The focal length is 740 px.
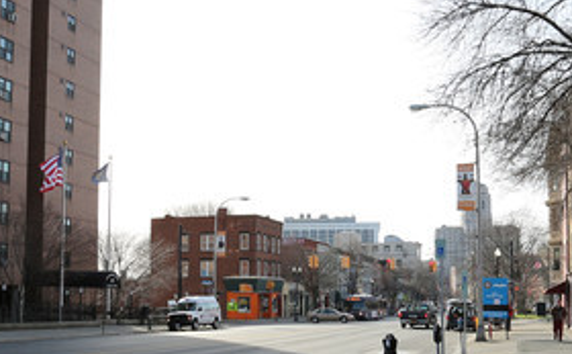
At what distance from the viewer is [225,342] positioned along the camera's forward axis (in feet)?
99.1

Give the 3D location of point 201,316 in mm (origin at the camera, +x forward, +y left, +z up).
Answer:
(46390, 5448, -8885)

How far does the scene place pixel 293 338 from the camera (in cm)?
3453

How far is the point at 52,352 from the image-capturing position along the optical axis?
73.2ft

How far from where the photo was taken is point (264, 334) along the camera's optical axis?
3894 cm

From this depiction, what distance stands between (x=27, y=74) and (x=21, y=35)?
2.69 m

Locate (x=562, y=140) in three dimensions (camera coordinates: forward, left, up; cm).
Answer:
(2308, -794, 97)

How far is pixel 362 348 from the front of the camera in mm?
27211

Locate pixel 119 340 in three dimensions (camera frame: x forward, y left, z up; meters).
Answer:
(30.65, 7.15, -7.00)

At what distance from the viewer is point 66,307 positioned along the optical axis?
4842 centimetres

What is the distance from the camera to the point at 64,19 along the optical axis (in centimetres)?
5842

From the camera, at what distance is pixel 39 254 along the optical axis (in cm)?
4758

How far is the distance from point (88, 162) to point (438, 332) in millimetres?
46696

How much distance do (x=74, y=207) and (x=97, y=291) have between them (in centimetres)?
758

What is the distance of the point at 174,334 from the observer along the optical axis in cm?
3827
